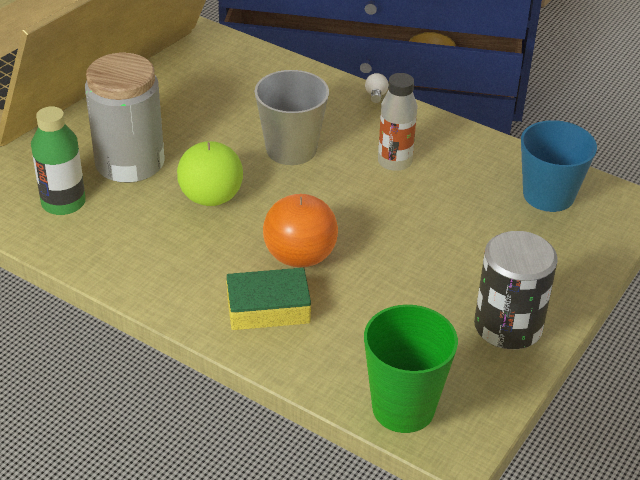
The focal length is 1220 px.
Input: how far away is the sponge located at (268, 298) from the camera in this shot
Give it in m. Digits only.
Output: 1.30
Input: How far back from the lens is the cup located at (408, 350)? Give it in m. Digits only.
Output: 1.22
Input: does the laptop located at (74, 48) sit further than 0.7 m away from the lens
(Y/N)
Output: Y
Input: Which is the closer of the two, the spot at (66, 108) or the spot at (588, 437)?
Output: spot at (66, 108)
